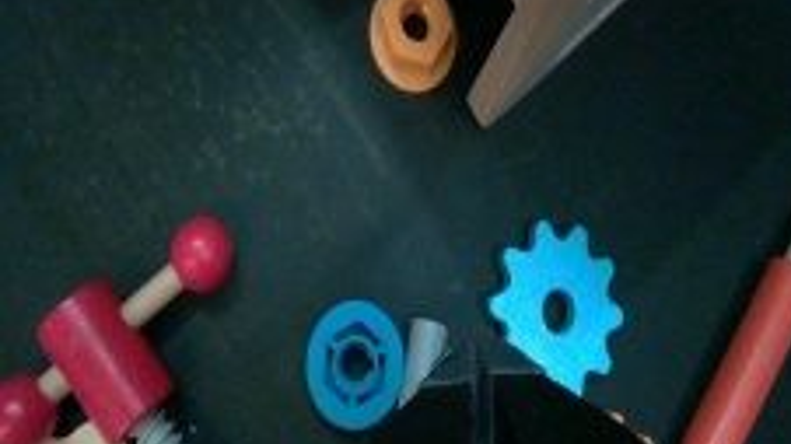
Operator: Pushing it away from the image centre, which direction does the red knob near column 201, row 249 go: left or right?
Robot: Left
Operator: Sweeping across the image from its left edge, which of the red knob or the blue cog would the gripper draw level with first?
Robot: The red knob
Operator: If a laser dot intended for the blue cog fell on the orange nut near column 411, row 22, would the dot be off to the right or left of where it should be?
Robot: Left
